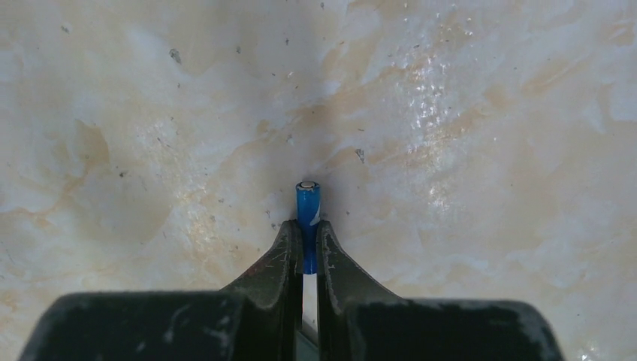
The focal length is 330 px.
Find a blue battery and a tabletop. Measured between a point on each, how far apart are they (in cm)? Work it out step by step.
Blue battery: pixel (307, 198), depth ≈ 13.8 cm
Tabletop: pixel (487, 112), depth ≈ 12.9 cm
Difference in the image plane ≈ 8.0 cm
Depth difference = 13.8 − 12.9 = 0.9 cm
Straight-line distance = √(difference in the image plane² + depth difference²) = √(8.0² + 0.9²) = 8.1 cm
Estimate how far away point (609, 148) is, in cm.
13.2
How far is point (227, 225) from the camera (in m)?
0.154
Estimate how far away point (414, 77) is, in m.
0.126
